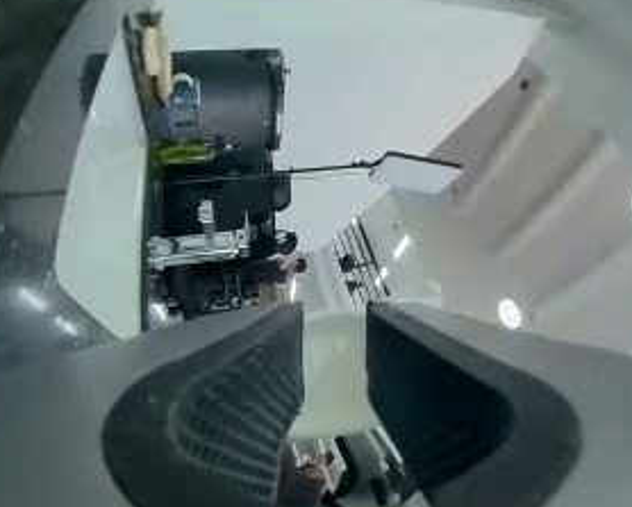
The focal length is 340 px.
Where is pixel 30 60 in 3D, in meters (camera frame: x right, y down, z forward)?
(-0.246, -0.139, 0.210)

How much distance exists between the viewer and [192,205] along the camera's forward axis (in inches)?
72.12

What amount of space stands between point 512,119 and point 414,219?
3347 mm

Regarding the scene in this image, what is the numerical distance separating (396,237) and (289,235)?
5.903 m

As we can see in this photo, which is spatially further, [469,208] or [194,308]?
[469,208]

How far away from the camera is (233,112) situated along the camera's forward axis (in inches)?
63.75

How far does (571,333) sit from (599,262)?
5.074 ft

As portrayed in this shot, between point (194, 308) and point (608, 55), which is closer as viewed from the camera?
point (608, 55)

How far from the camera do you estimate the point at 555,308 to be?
613.7 cm

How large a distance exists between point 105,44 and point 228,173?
1.685 m

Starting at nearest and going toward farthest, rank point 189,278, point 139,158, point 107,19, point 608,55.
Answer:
1. point 107,19
2. point 139,158
3. point 608,55
4. point 189,278

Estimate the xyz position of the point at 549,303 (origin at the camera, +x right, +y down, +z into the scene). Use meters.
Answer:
(4.562, 1.267, 6.280)

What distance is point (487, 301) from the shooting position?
7.400m

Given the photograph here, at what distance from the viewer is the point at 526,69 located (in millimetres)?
5079

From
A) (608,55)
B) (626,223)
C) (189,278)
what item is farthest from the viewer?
(626,223)

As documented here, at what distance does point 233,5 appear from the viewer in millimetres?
1008

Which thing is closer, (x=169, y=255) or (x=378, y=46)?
(x=169, y=255)

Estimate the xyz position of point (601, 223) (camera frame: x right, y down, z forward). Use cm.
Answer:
(476.3, -16.2, 480.3)

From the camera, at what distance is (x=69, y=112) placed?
27.1cm

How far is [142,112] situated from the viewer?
0.616m

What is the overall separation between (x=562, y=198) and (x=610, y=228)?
1064 mm

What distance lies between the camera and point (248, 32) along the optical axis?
1131mm

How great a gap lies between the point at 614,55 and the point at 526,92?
513.9 cm
